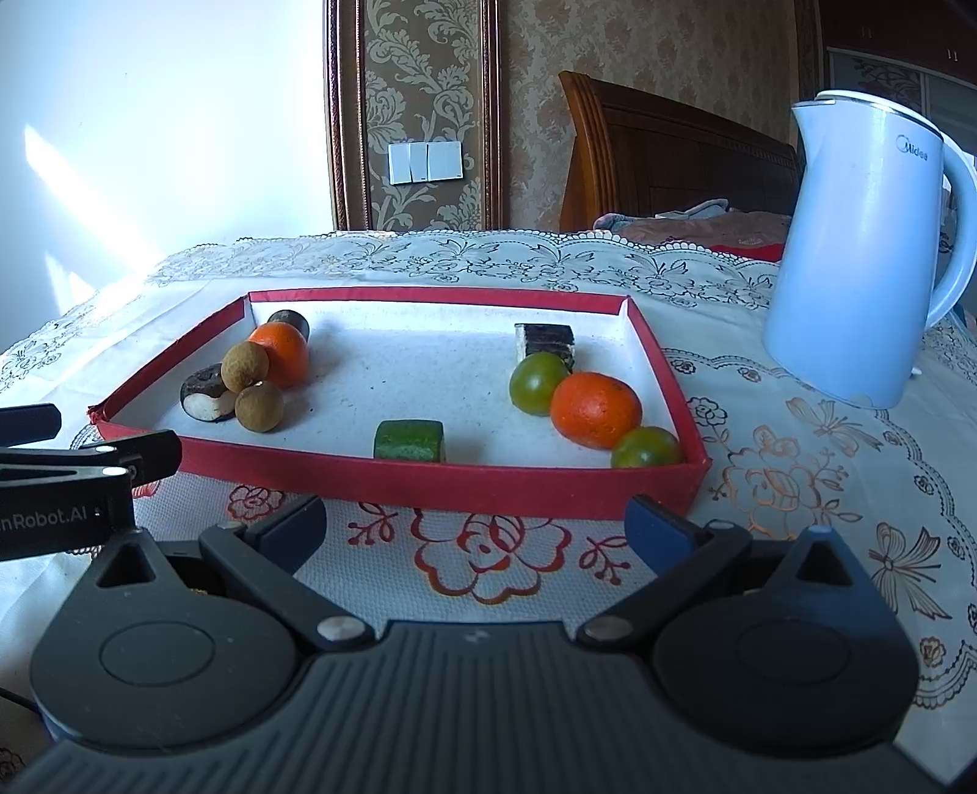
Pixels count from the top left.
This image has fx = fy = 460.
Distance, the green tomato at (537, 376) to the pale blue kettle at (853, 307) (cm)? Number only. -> 24.5
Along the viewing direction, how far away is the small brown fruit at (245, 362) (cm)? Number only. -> 23.9
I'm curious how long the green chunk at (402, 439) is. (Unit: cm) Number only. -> 3.0
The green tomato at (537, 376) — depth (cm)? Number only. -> 23.9
